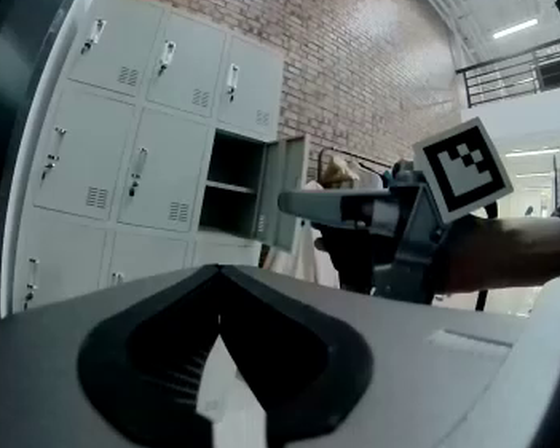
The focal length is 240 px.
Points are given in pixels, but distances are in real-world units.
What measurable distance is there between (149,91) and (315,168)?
4.419 feet

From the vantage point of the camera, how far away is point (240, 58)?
874mm

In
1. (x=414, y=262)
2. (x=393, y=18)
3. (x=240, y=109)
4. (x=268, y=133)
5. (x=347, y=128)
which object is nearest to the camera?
(x=414, y=262)

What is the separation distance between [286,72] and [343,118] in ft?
2.231

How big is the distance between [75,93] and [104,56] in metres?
0.176

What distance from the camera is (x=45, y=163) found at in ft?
1.701

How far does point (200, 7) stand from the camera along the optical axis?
3.531ft

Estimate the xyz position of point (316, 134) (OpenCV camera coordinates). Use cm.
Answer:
(30.2, -66.8, 179.1)

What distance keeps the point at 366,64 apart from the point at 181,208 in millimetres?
2418

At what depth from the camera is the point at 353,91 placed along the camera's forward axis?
203.3 centimetres

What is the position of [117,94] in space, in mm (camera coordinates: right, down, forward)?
(-550, -423, 613)

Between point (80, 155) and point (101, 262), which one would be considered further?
point (101, 262)

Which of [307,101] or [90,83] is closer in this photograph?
[90,83]

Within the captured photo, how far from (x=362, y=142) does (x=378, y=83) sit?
0.803 meters

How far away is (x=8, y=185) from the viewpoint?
0.389 meters

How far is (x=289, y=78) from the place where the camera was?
1.577 meters

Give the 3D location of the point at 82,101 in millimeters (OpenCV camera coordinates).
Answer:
(-647, -376, 546)

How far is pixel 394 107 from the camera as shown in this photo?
98.69 inches

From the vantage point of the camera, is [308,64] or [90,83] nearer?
[90,83]

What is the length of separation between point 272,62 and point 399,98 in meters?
2.296

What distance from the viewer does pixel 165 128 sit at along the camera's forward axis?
2.434 feet

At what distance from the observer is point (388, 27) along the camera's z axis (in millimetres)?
2486

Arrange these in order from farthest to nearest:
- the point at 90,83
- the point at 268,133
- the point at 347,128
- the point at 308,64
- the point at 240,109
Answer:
the point at 347,128 → the point at 308,64 → the point at 268,133 → the point at 240,109 → the point at 90,83
